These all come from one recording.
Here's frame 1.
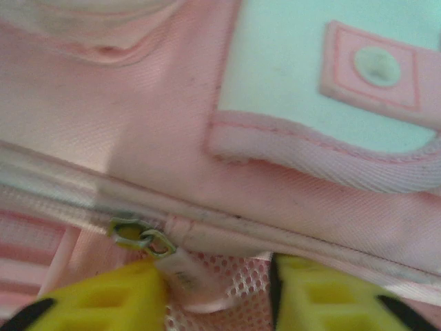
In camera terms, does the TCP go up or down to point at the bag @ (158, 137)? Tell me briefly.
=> Should be up.
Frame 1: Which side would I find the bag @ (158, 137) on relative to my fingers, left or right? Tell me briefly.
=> From what I can see, left.
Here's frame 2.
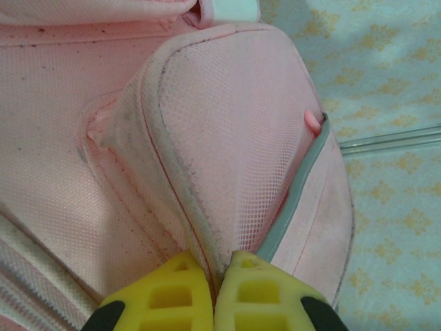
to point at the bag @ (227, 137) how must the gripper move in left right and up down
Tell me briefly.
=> Jog 0.2cm right and 3.9cm up.
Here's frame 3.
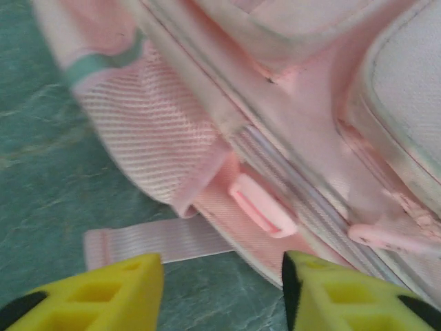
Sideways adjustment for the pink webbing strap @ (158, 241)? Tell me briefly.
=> It's 3.7cm left.
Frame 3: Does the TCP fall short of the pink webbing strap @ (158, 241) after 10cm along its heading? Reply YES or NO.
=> NO
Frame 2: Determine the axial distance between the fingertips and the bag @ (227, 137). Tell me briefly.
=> 2.3cm along the approach axis.
